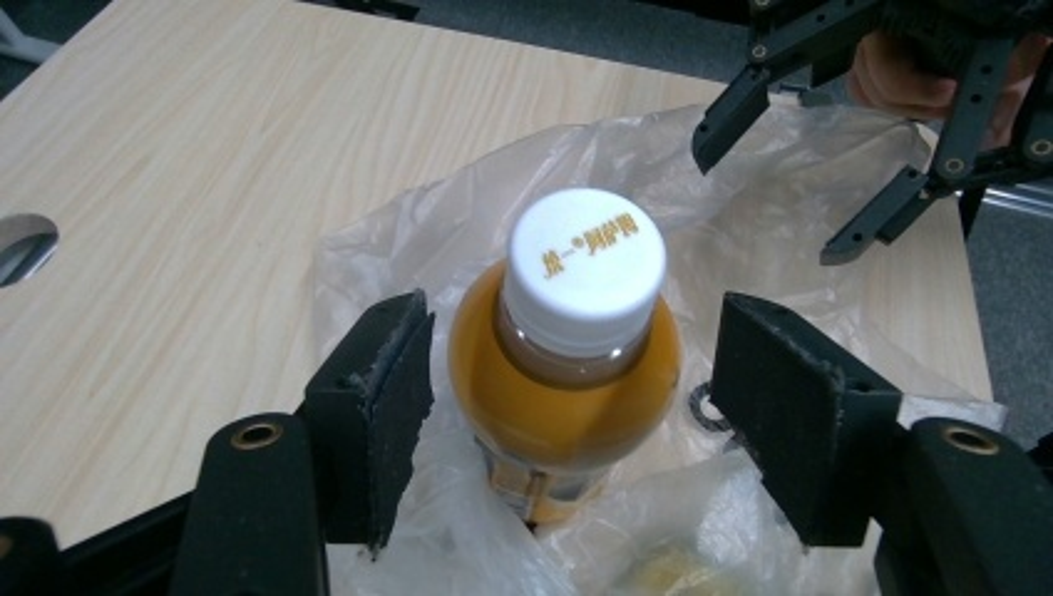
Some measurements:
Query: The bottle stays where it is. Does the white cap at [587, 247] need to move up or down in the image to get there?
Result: down
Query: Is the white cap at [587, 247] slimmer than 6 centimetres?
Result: yes
